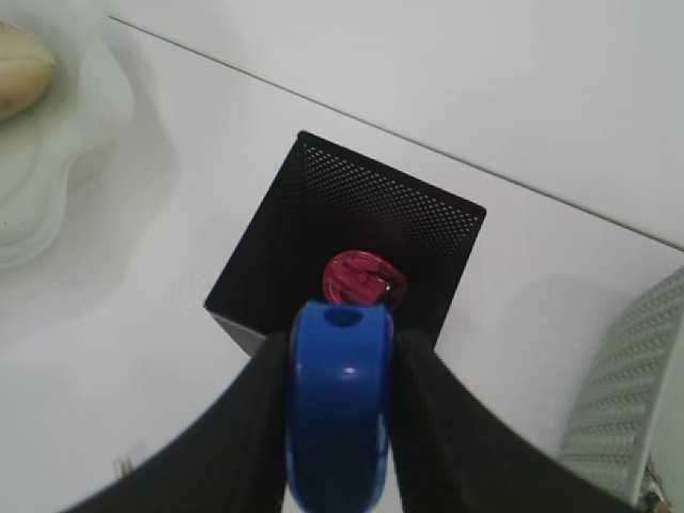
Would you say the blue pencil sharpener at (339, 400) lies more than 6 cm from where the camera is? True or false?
True.
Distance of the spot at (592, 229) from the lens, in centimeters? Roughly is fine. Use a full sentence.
The estimated depth of the spot at (592, 229) from the camera is 30 cm.
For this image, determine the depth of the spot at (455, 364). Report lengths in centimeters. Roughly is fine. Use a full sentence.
The spot at (455, 364) appears at a camera distance of 27 cm.
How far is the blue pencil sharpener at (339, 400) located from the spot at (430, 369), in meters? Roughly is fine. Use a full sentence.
A string stretched from the blue pencil sharpener at (339, 400) to the spot at (430, 369) would measure 0.02 m.
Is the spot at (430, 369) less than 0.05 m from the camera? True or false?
False.
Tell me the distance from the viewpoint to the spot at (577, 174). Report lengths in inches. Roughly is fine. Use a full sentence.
In camera coordinates, the spot at (577, 174) has a depth of 12 in.
